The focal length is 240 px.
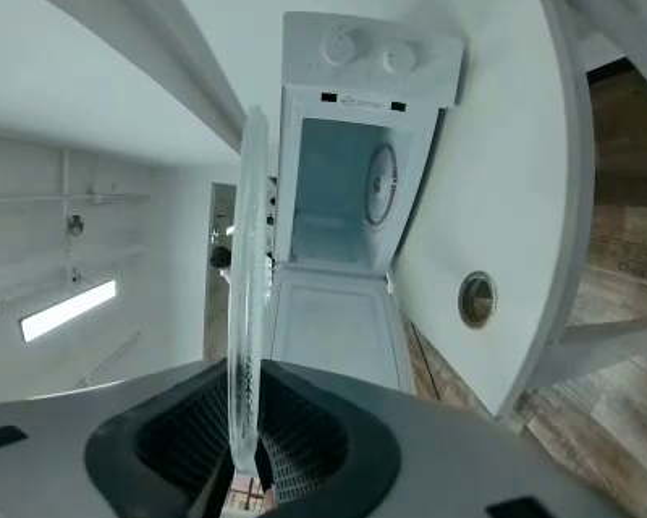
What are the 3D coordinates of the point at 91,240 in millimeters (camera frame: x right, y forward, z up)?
(-2529, 1915, 176)

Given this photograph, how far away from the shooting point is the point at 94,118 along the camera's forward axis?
0.764m

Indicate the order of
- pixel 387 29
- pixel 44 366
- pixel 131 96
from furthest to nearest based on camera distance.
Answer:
1. pixel 44 366
2. pixel 131 96
3. pixel 387 29

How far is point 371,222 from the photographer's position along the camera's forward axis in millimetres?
544

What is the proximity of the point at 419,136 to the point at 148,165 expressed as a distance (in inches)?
129.65

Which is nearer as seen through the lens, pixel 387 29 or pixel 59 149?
pixel 387 29

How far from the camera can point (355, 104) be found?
320 mm

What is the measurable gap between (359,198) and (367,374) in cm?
43.7

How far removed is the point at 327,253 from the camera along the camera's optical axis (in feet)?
1.778

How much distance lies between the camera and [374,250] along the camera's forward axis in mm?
513

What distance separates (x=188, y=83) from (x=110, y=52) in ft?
1.476

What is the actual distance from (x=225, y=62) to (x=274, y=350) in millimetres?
985

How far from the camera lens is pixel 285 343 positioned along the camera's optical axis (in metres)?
0.377

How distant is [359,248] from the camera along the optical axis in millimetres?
574

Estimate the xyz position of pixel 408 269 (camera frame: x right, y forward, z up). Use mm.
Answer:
(156, 457, -20)

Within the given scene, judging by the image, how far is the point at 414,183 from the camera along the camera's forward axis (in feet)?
1.336

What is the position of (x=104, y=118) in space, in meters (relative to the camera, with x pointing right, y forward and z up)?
(-1.059, 0.788, 0.717)

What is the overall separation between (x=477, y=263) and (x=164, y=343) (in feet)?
14.509

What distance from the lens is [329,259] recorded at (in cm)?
52.4

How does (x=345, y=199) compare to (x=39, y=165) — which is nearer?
(x=345, y=199)

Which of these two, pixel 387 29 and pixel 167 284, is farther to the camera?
pixel 167 284

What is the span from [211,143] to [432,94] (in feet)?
5.027

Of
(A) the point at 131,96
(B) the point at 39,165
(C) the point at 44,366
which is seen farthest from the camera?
(C) the point at 44,366
